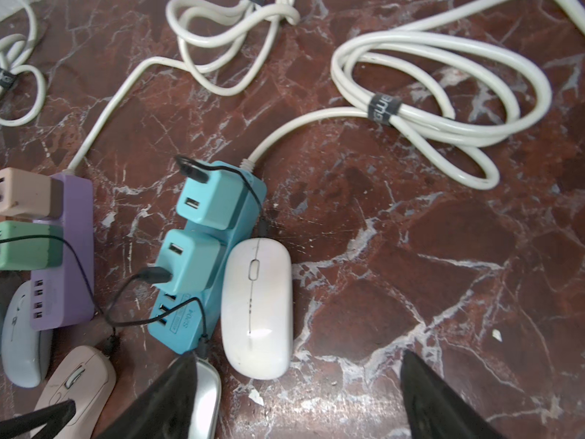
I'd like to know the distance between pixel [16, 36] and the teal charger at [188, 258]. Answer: The distance of pixel [16, 36] from the teal charger at [188, 258] is about 51.0 centimeters.
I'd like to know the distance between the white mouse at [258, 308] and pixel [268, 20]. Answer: The distance of the white mouse at [258, 308] from pixel [268, 20] is about 27.8 centimeters.
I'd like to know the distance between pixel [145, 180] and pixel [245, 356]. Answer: The distance of pixel [145, 180] from pixel [245, 356] is about 21.6 centimeters.
